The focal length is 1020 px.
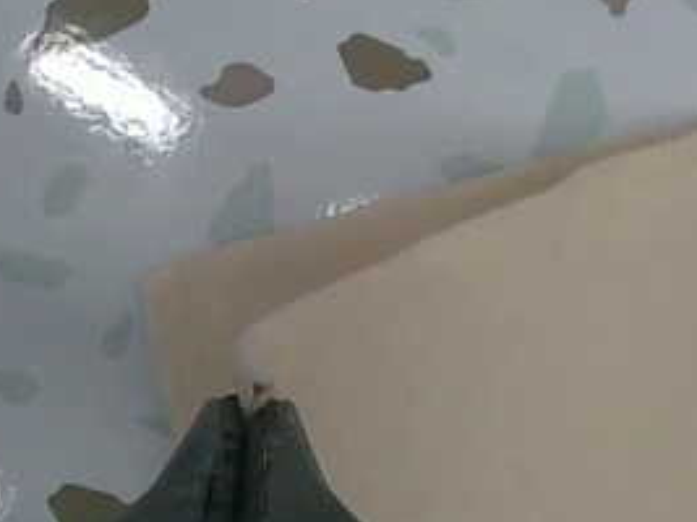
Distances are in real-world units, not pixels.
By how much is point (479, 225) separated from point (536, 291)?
18mm

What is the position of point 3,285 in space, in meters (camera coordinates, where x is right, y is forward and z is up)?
(-0.068, 0.197, -0.005)

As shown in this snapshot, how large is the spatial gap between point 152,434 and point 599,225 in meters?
0.102

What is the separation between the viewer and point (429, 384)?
21.0 centimetres

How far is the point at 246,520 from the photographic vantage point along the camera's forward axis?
3.96 inches

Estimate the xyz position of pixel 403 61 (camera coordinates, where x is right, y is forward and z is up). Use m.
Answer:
(0.011, 0.208, 0.041)

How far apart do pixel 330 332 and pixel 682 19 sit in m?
0.100

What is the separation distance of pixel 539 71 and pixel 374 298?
58 millimetres

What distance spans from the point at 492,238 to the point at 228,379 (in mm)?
61

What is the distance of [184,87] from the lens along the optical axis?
0.201 metres

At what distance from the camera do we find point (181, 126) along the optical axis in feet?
0.661

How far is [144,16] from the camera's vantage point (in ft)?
0.655

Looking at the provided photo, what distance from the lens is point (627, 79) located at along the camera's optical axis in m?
0.215

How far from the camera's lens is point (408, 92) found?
0.208 meters

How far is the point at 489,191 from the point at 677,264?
4.4 cm

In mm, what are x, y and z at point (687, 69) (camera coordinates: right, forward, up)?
(72, 217, 41)

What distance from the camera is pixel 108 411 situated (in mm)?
201

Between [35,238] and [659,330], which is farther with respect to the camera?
[659,330]

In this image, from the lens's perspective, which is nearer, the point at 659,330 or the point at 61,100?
the point at 61,100

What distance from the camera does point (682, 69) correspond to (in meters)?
0.217
